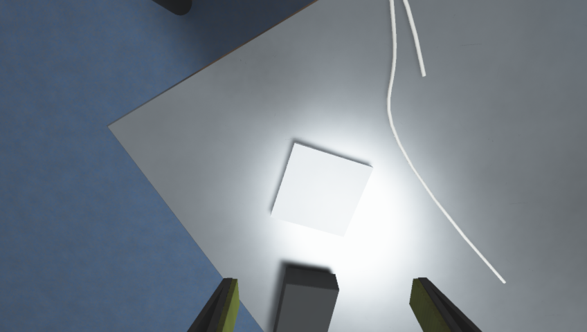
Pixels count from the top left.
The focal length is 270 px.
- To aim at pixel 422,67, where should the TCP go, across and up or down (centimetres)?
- 12.2 centimetres to the right and 8.4 centimetres up
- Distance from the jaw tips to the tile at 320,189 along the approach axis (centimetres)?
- 21.3 centimetres
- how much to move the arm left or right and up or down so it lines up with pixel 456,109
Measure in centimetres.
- 16.9 centimetres to the right and 4.0 centimetres up
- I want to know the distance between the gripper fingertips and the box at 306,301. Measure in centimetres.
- 27.2 centimetres
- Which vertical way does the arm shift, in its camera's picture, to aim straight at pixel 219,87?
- up
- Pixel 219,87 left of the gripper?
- yes
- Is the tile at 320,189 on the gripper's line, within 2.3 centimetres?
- no
